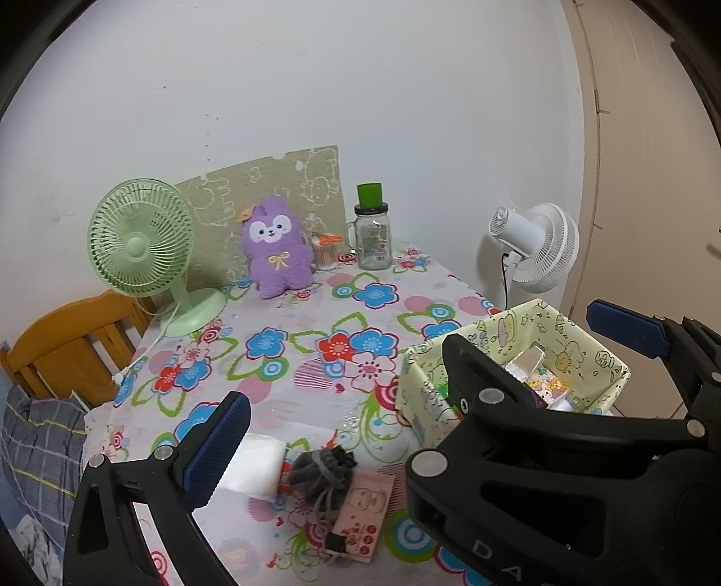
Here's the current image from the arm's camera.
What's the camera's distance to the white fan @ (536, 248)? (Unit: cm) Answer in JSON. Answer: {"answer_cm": 67.7}
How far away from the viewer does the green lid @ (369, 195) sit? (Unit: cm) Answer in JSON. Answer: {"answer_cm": 53.0}
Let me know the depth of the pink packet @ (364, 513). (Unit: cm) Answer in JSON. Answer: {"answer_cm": 20.3}
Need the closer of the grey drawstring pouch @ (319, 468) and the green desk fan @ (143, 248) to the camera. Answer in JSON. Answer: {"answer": "grey drawstring pouch"}
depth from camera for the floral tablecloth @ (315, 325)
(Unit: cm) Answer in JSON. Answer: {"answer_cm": 46.4}
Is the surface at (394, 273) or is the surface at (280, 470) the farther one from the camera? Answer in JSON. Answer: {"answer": "surface at (394, 273)"}
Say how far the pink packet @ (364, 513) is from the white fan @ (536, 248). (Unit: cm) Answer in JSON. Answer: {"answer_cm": 78.1}
